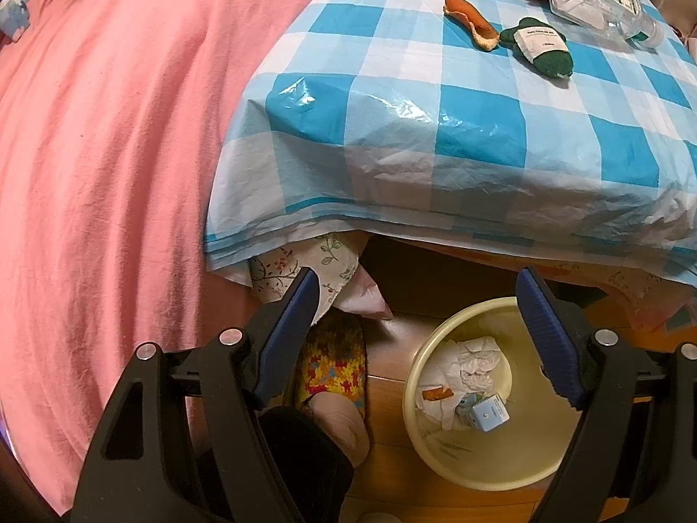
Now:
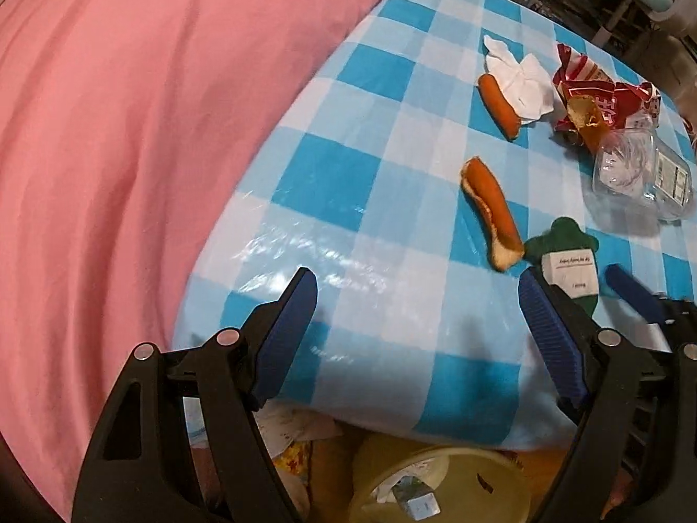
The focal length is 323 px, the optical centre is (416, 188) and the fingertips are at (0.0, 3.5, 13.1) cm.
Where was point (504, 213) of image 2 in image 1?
[479, 17]
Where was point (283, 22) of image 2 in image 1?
out of view
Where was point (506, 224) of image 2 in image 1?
[481, 22]
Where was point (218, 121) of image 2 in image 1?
[263, 7]
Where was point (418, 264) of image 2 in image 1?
[419, 47]
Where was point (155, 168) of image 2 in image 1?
[222, 27]
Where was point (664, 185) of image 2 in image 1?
out of view
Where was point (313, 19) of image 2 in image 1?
out of view
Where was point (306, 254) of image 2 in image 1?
[337, 50]
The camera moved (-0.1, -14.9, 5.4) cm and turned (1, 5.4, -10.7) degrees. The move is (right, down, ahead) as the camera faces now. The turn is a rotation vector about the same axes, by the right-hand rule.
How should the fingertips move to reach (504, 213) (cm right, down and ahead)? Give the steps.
In image 1: (479, 17)
Lens distortion: too large to triangulate
Depth ≈ 19.8 cm
Right of the camera = (x - centre x) * depth / focal length = (504 - 416) * 19.8 / 323 = 5.4 cm
Down from the camera = (y - centre y) * depth / focal length = (213 - 188) * 19.8 / 323 = 1.5 cm
Offset = (right, down, depth) - fingertips = (5.4, 1.5, 19.8) - (0.0, 3.5, 13.1) = (5.4, -2.0, 6.7) cm
Is that point where the fingertips would close? no
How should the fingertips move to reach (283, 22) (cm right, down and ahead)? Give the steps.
In image 1: out of view, so can't triangulate
Depth ≈ 22.7 cm
Right of the camera ≈ -11.1 cm
Down from the camera ≈ -13.8 cm
Offset = (right, down, depth) - fingertips = (-11.1, -13.8, 22.7) - (0.0, 3.5, 13.1) = (-11.1, -17.3, 9.6) cm
Is that point where the fingertips would close? no
